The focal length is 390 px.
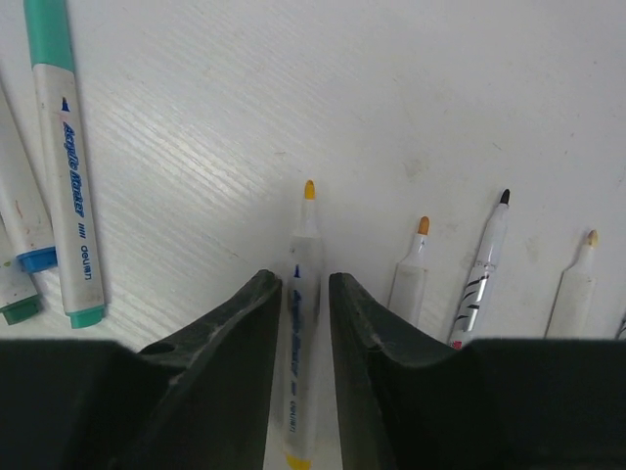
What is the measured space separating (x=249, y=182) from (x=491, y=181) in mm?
104

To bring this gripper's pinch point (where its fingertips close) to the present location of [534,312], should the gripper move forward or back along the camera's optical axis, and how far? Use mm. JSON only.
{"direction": "forward", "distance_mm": 21}

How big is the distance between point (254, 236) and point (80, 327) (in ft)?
0.232

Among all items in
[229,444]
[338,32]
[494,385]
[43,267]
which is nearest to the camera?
[494,385]

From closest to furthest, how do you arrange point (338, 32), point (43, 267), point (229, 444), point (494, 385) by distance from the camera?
point (494, 385), point (229, 444), point (43, 267), point (338, 32)

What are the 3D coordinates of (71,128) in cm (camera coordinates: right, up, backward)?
(-8.7, 3.7, -13.8)

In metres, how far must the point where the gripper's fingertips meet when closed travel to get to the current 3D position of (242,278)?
0.025

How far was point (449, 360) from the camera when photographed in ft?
0.121

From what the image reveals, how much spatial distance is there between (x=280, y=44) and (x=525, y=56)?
109 millimetres

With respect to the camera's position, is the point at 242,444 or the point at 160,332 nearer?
the point at 242,444

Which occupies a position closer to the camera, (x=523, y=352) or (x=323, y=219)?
(x=523, y=352)

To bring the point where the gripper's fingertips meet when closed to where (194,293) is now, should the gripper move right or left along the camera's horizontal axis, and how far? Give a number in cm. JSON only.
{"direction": "left", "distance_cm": 4.3}

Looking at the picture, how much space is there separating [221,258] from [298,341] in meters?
0.044

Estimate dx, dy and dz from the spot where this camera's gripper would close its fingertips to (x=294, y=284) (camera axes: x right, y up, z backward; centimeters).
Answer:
(-0.4, -0.2, -0.1)

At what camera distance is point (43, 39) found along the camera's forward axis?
131 mm

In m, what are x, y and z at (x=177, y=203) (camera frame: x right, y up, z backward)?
(-0.051, 0.011, -0.148)

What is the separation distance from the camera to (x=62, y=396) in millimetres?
30

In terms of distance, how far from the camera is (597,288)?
17.3 centimetres

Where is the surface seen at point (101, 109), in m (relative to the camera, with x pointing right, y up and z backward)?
(-0.079, 0.046, -0.143)

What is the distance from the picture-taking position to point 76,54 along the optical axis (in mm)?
141

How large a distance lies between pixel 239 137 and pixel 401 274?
0.086 meters

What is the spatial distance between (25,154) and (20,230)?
0.028m

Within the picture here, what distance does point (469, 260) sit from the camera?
0.165 meters

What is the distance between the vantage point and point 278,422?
15.4cm

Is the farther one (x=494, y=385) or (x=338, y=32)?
(x=338, y=32)

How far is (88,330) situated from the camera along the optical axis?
144 mm

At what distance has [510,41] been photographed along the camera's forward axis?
0.549 feet
